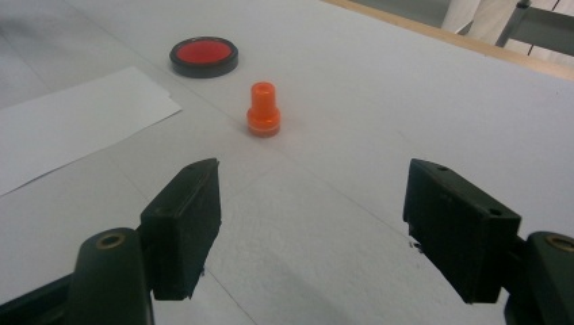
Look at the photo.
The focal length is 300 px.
(1) Jaw opening for the orange stamp? In inches, please. Just the number.
Solution: 0.8
(2) How far is the orange stamp from me, looking through this camera? In inches, please. Just the number.
Solution: 8.5
(3) how long is the thing, the orange stamp
In inches, please. Just the number.
Solution: 1.6
(4) what is distance of the paper to the camera
In inches, please. Just the number.
Solution: 9.3
(5) Judging from the image, how far is the orange stamp at x=263, y=110 from the paper at x=73, y=122? In inches, please. Just the number.
Solution: 6.1
